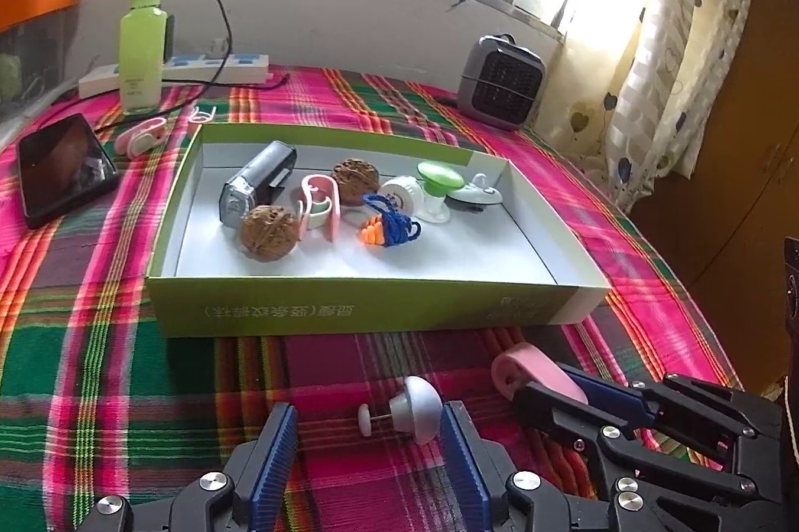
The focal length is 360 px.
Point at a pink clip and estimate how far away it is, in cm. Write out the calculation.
Location: (314, 214)
Edges: (298, 207), (339, 207)
Span in the image = 339 − 298 = 41 px
True span ≈ 2.3 cm
Depth = focal length × true span ÷ span in the image = 360 × 2.3 ÷ 41 = 20.2 cm
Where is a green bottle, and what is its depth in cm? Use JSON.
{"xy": [136, 56], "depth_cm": 22.2}
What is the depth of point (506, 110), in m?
0.43
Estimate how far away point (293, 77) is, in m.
0.41
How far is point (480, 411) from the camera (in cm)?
15.6
